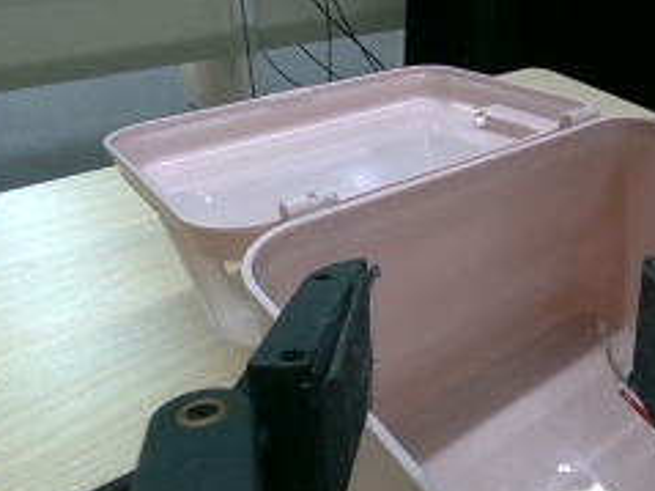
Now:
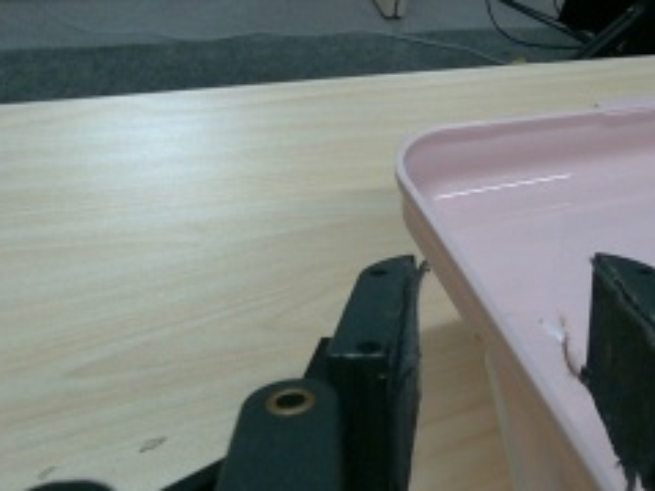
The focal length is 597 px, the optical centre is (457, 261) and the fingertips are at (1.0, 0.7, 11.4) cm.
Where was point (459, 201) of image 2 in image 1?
[169, 168]
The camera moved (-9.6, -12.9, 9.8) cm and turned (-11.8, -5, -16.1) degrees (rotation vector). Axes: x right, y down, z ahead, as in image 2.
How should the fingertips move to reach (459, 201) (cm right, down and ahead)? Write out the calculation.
In image 1: (169, 168)
Lens distortion: small
Corrected for the turn = (169, 168) rotated by (11.8, 5, 16.1) degrees = (268, -30)
Disparity in y = -30 - 201 = -231 px
Pixels from centre = -30 - 261 = -291 px
Depth = (focal length · move down - pixels from centre · move ahead) / disparity = (597 · (-12.9) - (-291) · 9.8) / (-231) = (-7701.3 - (-2851.8)) / (-231) = -4849.5 / (-231) = 21.0 cm
Right of the camera = (x - centre x) · depth / focal length = (459 - 457) · 21.0 / 597 = 0.1 cm
Down from the camera = (y - centre y) · depth / focal length = (201 - 261) · 21.0 / 597 = -2.1 cm
From the fingertips = (right, down, depth) - fingertips = (0.1, -2.1, 21.0) - (1.0, 0.7, 11.4) = (-0.9, -2.8, 9.6) cm
Is that point where the fingertips would close? no
